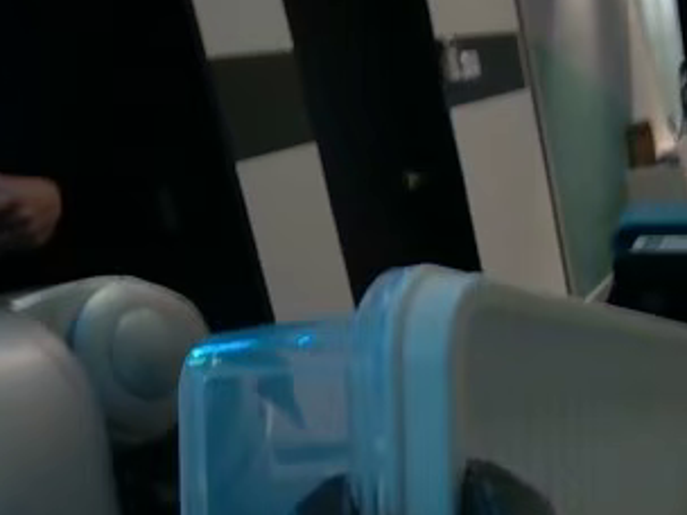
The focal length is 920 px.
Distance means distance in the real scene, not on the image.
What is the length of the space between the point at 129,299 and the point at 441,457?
0.355 m

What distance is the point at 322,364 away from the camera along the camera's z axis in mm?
124

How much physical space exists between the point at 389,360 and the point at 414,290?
0.011 m

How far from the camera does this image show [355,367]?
0.110 metres

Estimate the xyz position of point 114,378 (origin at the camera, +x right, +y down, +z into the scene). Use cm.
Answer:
(-10.7, 5.7, 41.9)

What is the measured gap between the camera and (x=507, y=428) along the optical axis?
12.5 centimetres

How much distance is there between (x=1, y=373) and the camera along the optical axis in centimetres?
35.3

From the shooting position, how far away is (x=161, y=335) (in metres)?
0.438

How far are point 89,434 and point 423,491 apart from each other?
0.307 m

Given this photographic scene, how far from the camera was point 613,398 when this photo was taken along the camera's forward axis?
16.5 cm

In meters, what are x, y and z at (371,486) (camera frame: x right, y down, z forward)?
(0.003, 0.026, 0.101)

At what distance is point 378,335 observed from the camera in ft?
0.362

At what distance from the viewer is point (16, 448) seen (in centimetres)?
33.9

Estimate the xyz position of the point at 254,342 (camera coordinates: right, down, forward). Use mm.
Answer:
(-13, 13, 136)

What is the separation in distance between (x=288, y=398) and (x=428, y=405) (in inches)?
1.15

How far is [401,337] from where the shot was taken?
0.109 m
